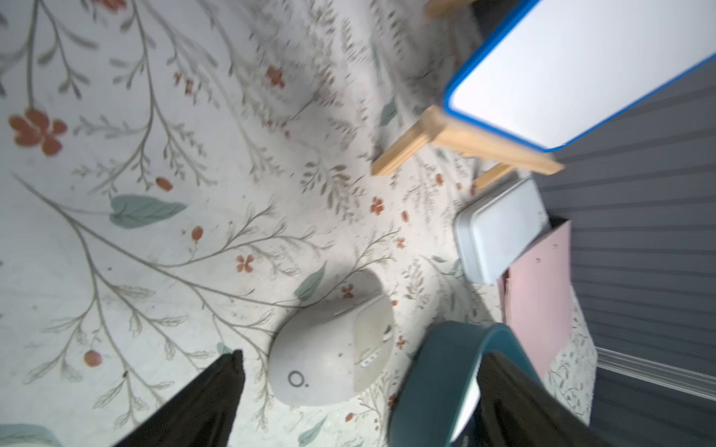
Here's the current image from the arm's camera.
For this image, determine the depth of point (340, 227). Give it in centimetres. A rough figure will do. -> Somewhere near 21 cm.
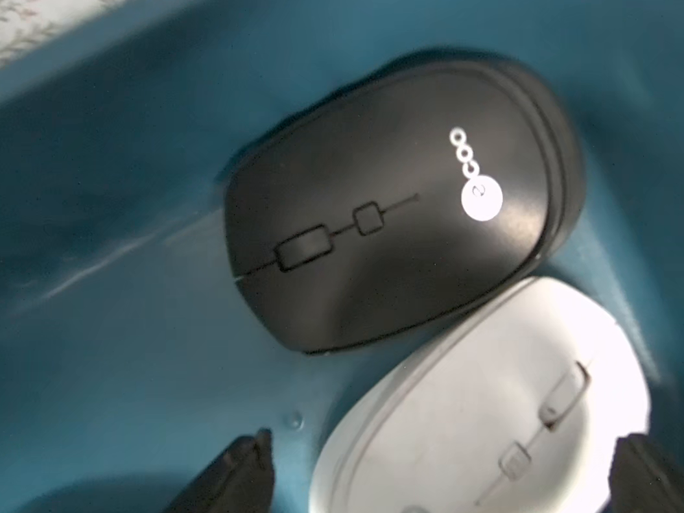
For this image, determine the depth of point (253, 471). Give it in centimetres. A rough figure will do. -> Somewhere near 10 cm.
